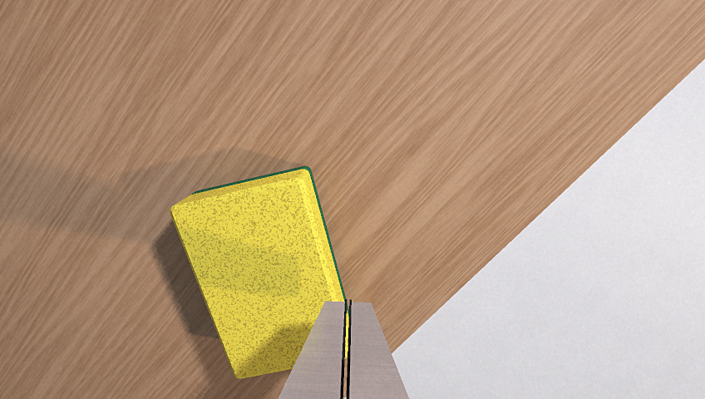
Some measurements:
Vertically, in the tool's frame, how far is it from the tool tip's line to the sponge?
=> Up by 0.012 m
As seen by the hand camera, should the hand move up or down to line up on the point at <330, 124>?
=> Up
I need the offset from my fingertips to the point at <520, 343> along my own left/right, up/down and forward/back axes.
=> Right by 0.090 m, down by 0.047 m, forward by 0.047 m
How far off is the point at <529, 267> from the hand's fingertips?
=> 0.101 m
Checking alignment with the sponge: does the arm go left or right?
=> Left
